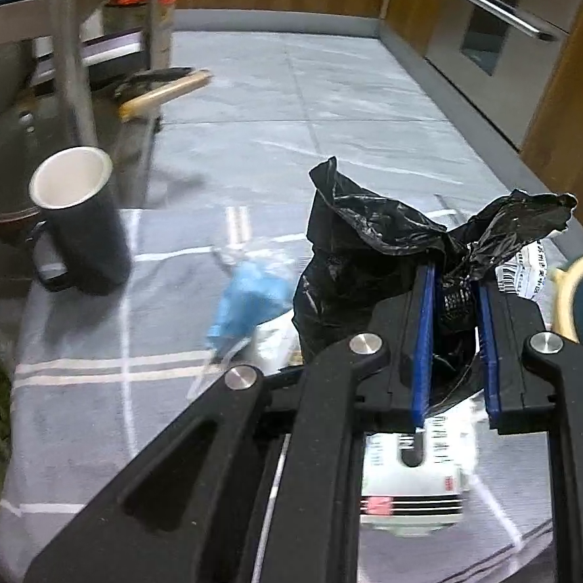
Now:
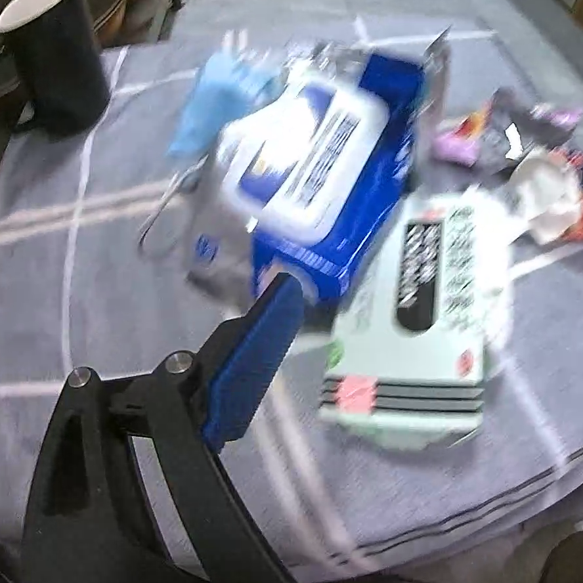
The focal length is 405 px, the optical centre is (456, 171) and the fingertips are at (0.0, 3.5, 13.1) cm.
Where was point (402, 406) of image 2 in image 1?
[410, 511]
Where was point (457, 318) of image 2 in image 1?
[441, 455]
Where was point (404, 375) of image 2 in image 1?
[409, 492]
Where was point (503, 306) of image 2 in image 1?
[470, 444]
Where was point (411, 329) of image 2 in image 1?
[411, 464]
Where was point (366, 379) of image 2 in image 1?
[385, 496]
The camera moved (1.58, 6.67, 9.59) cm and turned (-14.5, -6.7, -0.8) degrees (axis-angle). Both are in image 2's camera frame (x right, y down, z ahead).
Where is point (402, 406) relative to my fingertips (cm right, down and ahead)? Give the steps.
Match in image 1: (410, 511)
Lens distortion: too large to triangulate
Depth ~ 14.5 cm
Right of the camera ~ -2.2 cm
Down from the camera ~ 9.7 cm
From the fingertips = (right, down, depth) - fingertips = (-2.2, 9.7, 14.5) - (0.0, 3.5, 13.1) = (-2.2, 6.2, 1.4) cm
Between the fingers? no
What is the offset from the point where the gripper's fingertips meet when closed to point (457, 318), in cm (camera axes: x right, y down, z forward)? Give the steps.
Match in image 1: (441, 455)
Lens distortion: too large to triangulate
Depth ~ 17.2 cm
Right of the camera ~ 0.1 cm
Down from the camera ~ 6.6 cm
From the fingertips = (right, down, depth) - fingertips = (0.1, 6.6, 17.2) - (0.0, 3.5, 13.1) = (0.1, 3.1, 4.1) cm
Between the fingers? no
